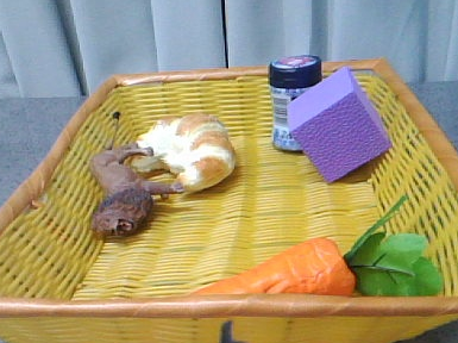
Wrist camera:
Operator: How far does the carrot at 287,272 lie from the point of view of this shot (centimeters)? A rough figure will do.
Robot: 32 cm
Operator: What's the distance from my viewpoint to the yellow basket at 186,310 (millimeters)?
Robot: 269 mm
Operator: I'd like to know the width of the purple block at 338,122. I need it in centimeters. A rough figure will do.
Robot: 6 cm
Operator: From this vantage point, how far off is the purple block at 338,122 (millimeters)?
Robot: 460 mm
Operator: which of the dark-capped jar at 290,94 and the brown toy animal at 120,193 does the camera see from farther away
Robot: the dark-capped jar
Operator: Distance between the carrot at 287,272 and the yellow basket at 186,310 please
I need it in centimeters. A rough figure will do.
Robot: 8 cm
